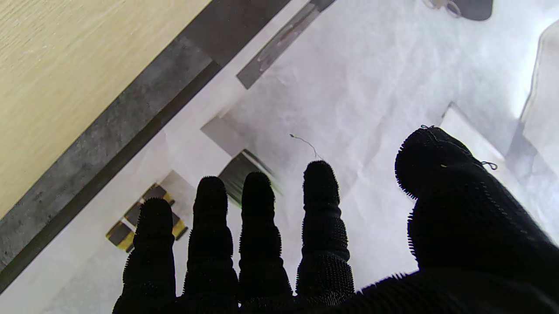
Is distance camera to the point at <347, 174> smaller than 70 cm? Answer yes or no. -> Yes.
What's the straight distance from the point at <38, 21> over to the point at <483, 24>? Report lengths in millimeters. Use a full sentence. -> Going straight from the point at <38, 21> to the point at <483, 24> covers 891 mm.
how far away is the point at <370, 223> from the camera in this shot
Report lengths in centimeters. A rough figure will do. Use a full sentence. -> From the lens, the point at <370, 223> is about 47 cm away.
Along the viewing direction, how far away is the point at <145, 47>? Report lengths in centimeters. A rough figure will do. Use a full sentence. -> The range from the camera to the point at <145, 47> is 36 cm.
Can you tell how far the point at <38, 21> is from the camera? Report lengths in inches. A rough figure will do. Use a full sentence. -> Measured from the camera, the point at <38, 21> is 7 in away.
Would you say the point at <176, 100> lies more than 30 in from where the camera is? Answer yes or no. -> No.
